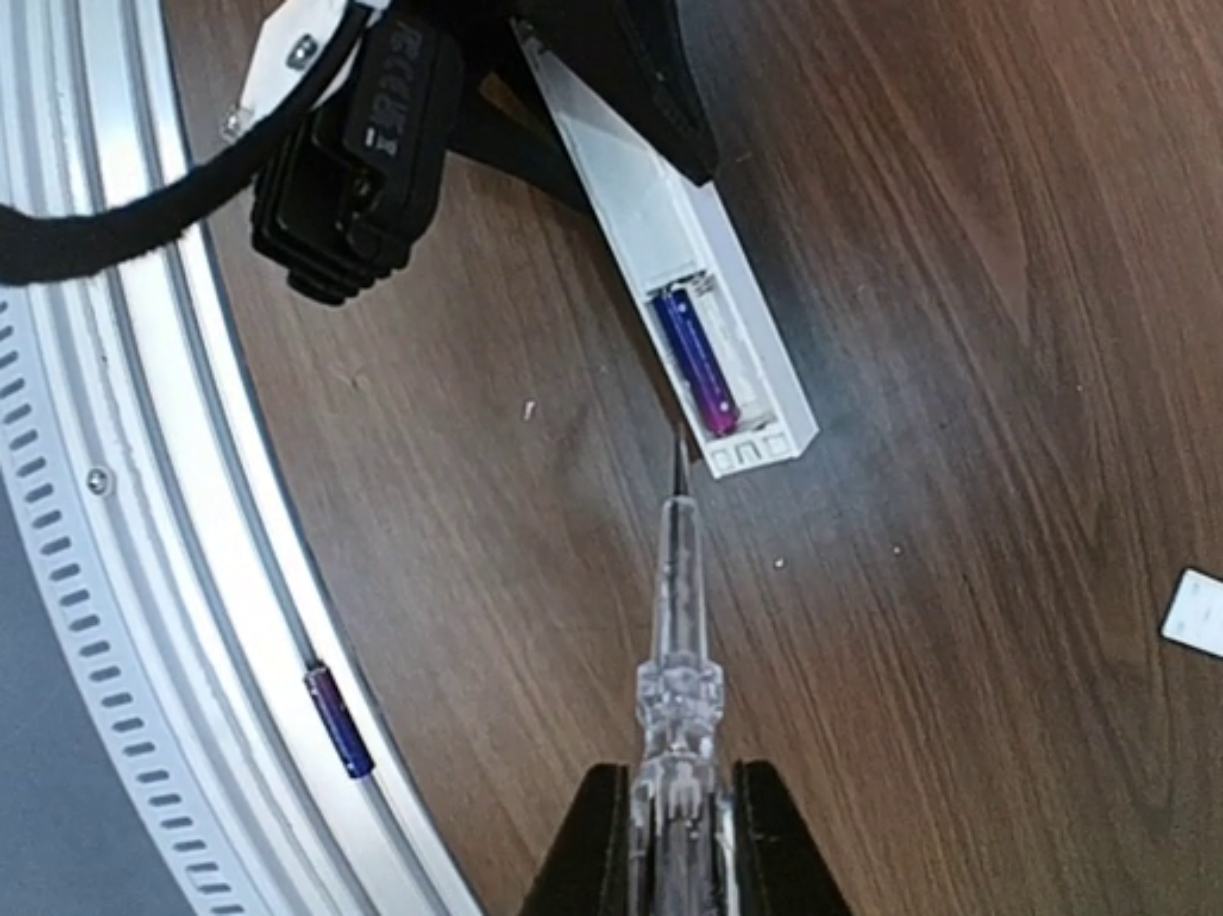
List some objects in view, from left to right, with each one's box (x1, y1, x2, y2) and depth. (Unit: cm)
- purple battery: [305, 664, 374, 780]; 25.7 cm
- purple battery: [652, 286, 740, 438]; 22.9 cm

